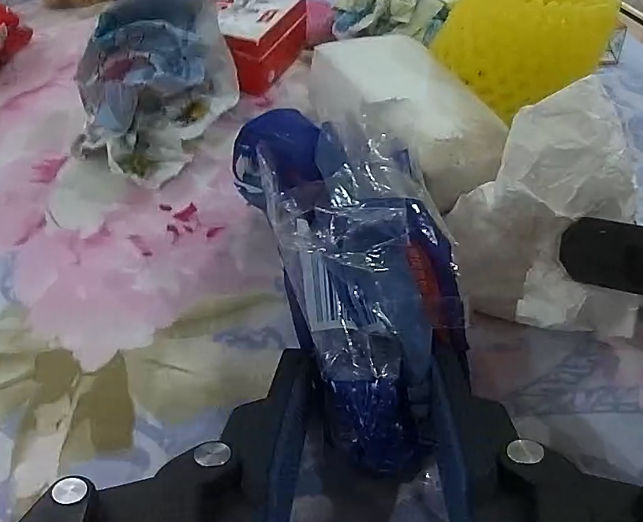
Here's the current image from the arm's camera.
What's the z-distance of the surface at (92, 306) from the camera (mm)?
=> 135 mm
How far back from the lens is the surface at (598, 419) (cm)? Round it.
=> 13 cm
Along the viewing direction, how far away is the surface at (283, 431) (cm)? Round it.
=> 9 cm
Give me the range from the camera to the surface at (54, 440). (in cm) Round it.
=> 11 cm
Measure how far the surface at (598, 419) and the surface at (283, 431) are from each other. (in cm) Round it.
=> 10 cm
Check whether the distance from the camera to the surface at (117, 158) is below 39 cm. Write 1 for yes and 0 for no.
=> 1
